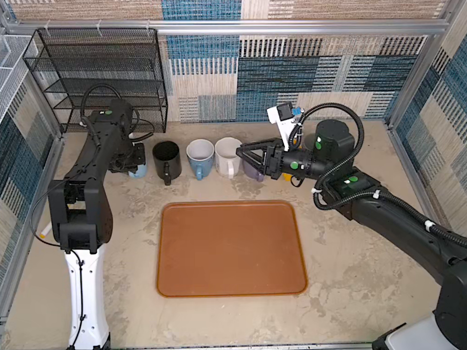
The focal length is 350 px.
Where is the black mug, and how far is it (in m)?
(166, 156), 1.021 m
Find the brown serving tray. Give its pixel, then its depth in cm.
(235, 248), 94.0 cm
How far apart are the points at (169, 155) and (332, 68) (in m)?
0.585
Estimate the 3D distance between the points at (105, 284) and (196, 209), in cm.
31.1
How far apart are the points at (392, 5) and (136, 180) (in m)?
0.877
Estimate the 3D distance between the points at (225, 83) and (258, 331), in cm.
73.3
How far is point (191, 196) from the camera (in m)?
1.054
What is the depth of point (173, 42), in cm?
103.4
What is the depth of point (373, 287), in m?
0.871
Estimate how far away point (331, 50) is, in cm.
106.5
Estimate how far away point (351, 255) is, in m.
0.927
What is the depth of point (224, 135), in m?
1.205
